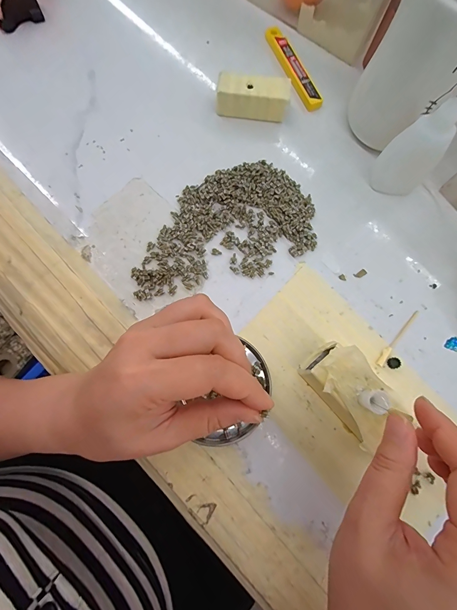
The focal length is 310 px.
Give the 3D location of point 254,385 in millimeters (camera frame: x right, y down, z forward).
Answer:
(13, 42, 161)

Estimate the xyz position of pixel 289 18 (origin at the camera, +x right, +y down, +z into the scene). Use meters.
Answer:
(0.065, -0.306, 0.327)

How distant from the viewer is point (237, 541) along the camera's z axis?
0.21 meters

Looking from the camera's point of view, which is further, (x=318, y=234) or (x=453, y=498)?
(x=318, y=234)

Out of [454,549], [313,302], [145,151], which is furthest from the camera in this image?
[145,151]

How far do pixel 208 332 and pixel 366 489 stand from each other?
0.11 m

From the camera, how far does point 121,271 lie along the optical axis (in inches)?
9.99

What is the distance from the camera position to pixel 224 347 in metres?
0.16

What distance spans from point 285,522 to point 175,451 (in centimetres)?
9.1

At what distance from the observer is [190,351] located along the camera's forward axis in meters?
0.16

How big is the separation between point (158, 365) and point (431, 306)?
235 mm

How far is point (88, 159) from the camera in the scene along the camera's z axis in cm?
28.0

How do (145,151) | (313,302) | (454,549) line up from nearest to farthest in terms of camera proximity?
(454,549) < (313,302) < (145,151)

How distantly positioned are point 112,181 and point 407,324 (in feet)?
0.93

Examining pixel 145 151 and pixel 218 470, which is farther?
pixel 145 151

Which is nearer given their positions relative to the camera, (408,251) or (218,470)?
(218,470)

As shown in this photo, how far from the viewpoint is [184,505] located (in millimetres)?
215

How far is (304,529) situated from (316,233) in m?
0.23

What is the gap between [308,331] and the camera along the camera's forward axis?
0.25 meters

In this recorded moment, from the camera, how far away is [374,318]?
0.834ft

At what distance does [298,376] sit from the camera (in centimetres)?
23.9

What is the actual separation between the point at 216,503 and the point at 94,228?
237mm

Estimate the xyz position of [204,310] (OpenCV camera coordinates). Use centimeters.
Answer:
(-1.4, 0.3, 17.3)
